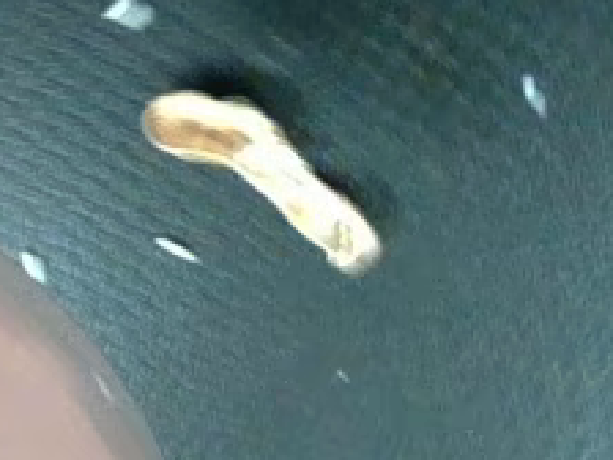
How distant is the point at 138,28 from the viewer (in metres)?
0.167

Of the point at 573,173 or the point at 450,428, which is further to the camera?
the point at 450,428

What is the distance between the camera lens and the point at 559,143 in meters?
0.165

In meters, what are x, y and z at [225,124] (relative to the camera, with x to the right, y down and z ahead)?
(-0.016, -0.020, 0.172)

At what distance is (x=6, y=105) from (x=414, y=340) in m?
0.096

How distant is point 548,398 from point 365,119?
7.0cm

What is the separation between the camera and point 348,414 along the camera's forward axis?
0.645 feet

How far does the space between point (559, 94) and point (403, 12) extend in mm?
30

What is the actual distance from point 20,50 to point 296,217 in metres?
0.064

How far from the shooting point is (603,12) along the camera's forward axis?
155 mm

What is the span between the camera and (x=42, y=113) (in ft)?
0.579

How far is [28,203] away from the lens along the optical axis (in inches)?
7.30

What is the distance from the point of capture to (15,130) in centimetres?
17.9

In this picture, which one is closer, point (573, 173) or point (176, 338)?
point (573, 173)

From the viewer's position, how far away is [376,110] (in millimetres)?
167

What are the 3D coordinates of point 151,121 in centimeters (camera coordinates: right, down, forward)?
(-3.1, -2.1, 17.4)

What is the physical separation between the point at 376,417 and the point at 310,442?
0.055 feet

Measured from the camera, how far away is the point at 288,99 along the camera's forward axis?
0.553ft

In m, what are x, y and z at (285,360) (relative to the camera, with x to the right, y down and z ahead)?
(-0.005, 0.028, 0.193)

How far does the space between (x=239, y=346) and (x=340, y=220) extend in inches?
1.49
